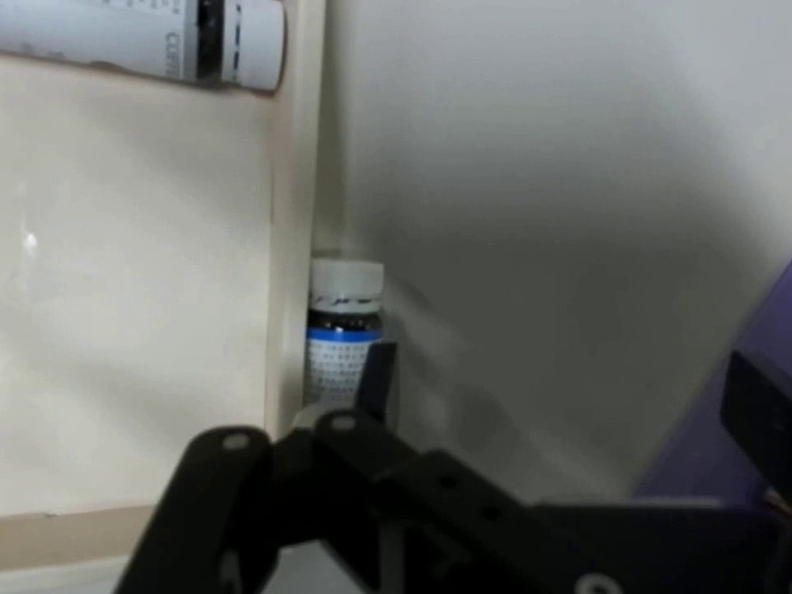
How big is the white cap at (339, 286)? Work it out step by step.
Real size ≈ 2.0 cm
Edge pixels: (310, 284), (383, 289)
Size in the image = √((383 − 310)² + (289 − 284)²) = 73 px
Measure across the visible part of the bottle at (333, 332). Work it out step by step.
Real size ≈ 2.1 cm
Edge pixels: (307, 331), (382, 334)
Size in the image = √((382 − 307)² + (334 − 331)²) = 75 px
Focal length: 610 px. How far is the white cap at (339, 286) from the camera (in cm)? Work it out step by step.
Distance = focal length × real size / size in the image = 610 × 2.0 / 73 = 16.7 cm
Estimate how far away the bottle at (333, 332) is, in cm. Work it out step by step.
Distance = focal length × real size / size in the image = 610 × 2.1 / 75 = 17.1 cm
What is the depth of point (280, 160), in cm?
16.7
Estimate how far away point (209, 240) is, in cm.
17.0
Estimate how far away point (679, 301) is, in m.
0.24
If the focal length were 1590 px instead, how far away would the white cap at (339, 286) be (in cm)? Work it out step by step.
Distance = focal length × real size / size in the image = 1590 × 2.0 / 73 = 43.6 cm
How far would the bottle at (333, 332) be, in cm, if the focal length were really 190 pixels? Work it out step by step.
Distance = focal length × real size / size in the image = 190 × 2.1 / 75 = 5.3 cm
